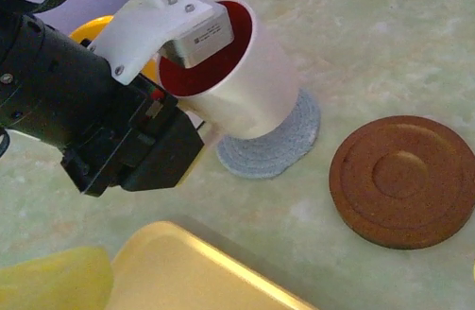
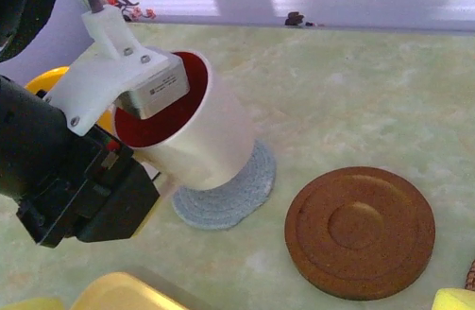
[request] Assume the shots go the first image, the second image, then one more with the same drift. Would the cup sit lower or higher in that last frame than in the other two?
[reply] lower
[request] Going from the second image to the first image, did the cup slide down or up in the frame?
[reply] up
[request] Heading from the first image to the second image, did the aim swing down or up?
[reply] up
